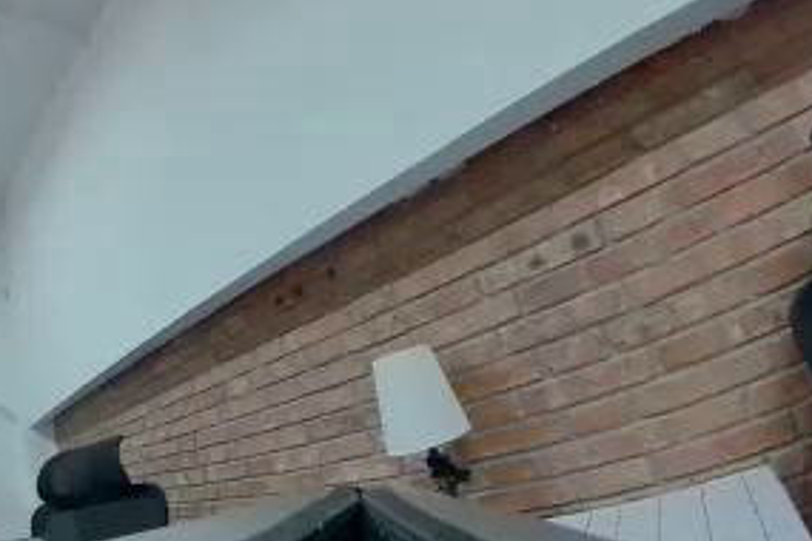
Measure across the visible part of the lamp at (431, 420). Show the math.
True span ≈ 15.1 cm
Edge pixels: (382, 429), (466, 415)
Span in the image = √((466 − 382)² + (429 − 415)²) = 85 px
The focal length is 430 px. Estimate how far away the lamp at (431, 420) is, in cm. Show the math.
Distance = focal length × true span / span in the image = 430 × 15.1 / 85 = 76.4 cm
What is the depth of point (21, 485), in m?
2.38
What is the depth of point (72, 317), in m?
1.80
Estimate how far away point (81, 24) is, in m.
1.93
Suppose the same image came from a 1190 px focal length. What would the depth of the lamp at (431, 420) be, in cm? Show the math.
Distance = focal length × true span / span in the image = 1190 × 15.1 / 85 = 211.4 cm
